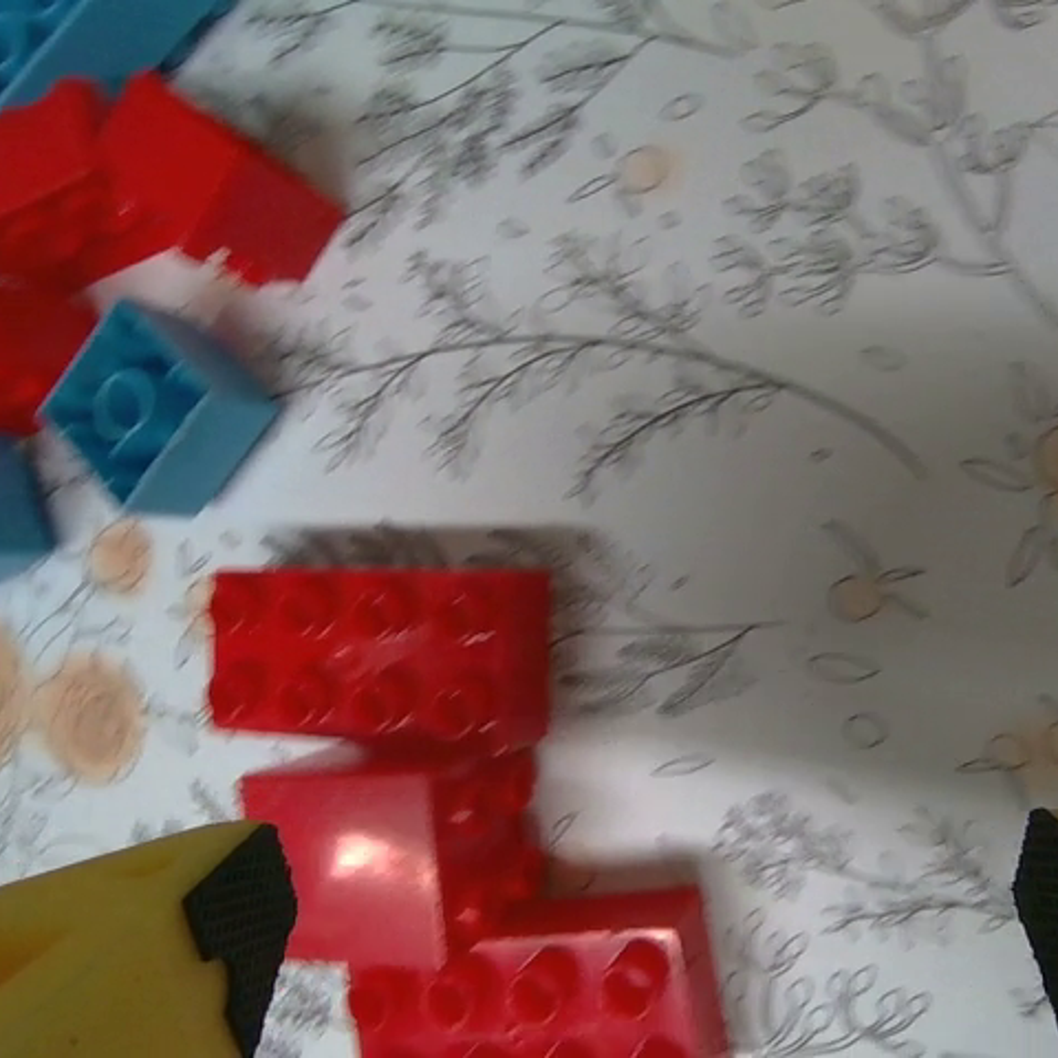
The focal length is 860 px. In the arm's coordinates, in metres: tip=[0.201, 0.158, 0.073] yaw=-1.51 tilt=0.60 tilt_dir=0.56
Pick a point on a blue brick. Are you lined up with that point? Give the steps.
Blue brick: at (159, 406)
Where the gripper would land if lowered straight down: (758, 755)
Gap right in the picture ~ -0.113 m
Gap up in the picture ~ 0.067 m
Picture right, in the arm's axes = (cos(yaw), sin(yaw)) = (cos(-1.51), sin(-1.51)) = (0.061, -0.998)
Picture up, in the arm's axes = (-sin(yaw), cos(yaw)) = (0.998, 0.061)
Move = gap right * picture right + gap up * picture up = -0.113 * (0.061, -0.998) + 0.067 * (0.998, 0.061) = (0.060, 0.117) m
Goal = tip + move = (0.201, 0.158) + (0.060, 0.117) = (0.261, 0.275) m
Length of the move = sqrt(0.060**2 + 0.117**2) = 0.131 m
Lined up (within 0.02 m)? 0.131 >= 0.02, so no
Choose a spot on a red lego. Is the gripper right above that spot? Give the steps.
Red lego: at (375, 655)
Where the gripper would land if lowered straight down: (758, 755)
Gap right in the picture ~ -0.064 m
Gap up in the picture ~ 0.018 m
Picture right, in the arm's axes = (cos(yaw), sin(yaw)) = (cos(-1.51), sin(-1.51)) = (0.061, -0.998)
Picture up, in the arm's axes = (-sin(yaw), cos(yaw)) = (0.998, 0.061)
Move = gap right * picture right + gap up * picture up = -0.064 * (0.061, -0.998) + 0.018 * (0.998, 0.061) = (0.014, 0.065) m
Goal = tip + move = (0.201, 0.158) + (0.014, 0.065) = (0.215, 0.223) m
Length of the move = sqrt(0.014**2 + 0.065**2) = 0.066 m
Lined up (within 0.02 m)? 0.066 >= 0.02, so no
